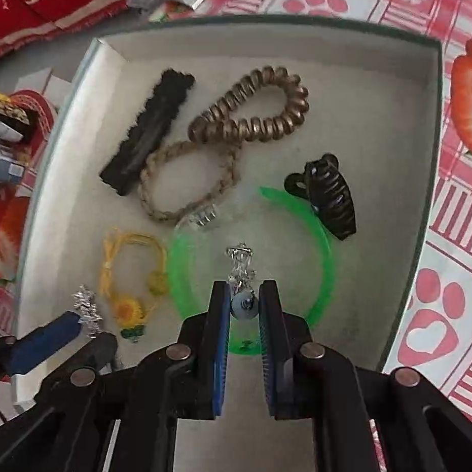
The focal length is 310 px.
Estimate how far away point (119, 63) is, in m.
0.196
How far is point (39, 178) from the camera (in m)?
0.171
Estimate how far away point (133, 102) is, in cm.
18.9
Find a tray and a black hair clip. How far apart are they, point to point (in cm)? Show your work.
Tray: pixel (243, 467), depth ~ 12.9 cm
Black hair clip: pixel (321, 184), depth ~ 12.2 cm
Gap in the image plane ~ 15.3 cm
Depth gap = 12.9 - 12.2 = 0.7 cm
Straight-line distance = sqrt(gap in the image plane**2 + depth gap**2) = sqrt(15.3**2 + 0.7**2) = 15.3 cm
